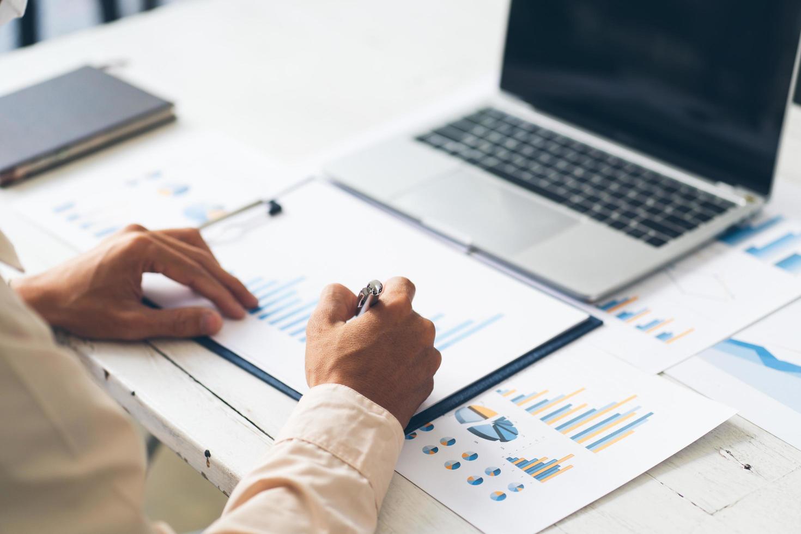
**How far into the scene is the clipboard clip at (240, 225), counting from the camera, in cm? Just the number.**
109.0

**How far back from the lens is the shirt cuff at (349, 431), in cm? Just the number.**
84.1

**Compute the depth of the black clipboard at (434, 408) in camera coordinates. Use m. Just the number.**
0.894

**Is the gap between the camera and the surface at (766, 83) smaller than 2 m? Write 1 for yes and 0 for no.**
1

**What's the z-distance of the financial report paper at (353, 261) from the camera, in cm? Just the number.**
103.3

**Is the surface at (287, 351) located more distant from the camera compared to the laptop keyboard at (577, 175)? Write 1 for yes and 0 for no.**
0

